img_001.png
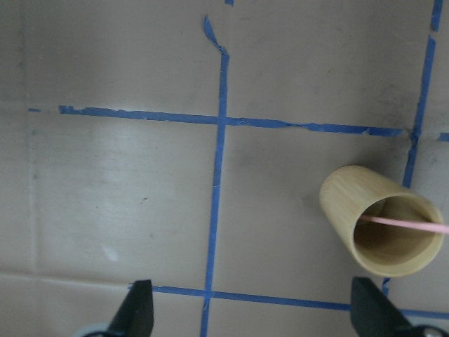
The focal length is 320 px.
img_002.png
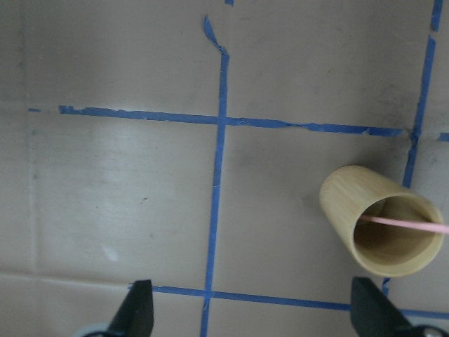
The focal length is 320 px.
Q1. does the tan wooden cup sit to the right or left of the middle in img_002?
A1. Right.

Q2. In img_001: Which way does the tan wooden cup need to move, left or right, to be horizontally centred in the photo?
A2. Left.

